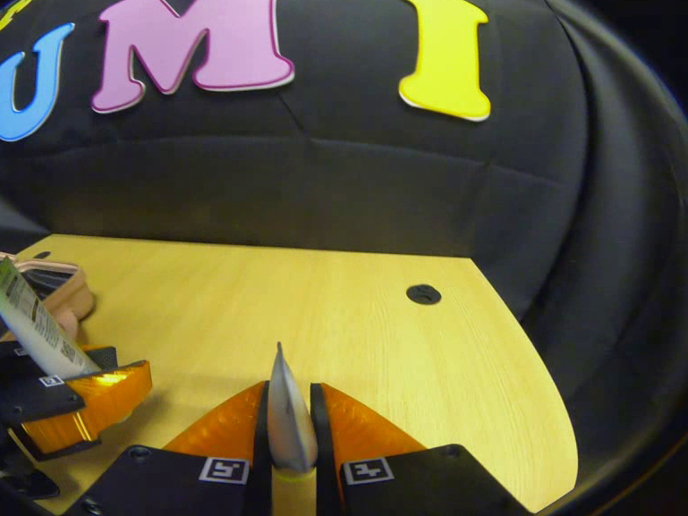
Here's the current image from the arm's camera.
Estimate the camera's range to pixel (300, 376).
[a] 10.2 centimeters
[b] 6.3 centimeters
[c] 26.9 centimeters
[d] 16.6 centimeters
c
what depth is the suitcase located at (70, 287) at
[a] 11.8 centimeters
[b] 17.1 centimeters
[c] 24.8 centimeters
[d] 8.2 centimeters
c
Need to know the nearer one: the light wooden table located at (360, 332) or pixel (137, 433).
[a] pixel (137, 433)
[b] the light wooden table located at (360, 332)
a
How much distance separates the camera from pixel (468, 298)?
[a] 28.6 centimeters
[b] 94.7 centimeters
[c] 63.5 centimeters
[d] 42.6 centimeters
d
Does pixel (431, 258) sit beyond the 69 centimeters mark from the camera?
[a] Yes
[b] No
b
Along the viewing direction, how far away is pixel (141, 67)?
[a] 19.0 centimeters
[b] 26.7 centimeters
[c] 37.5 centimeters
b
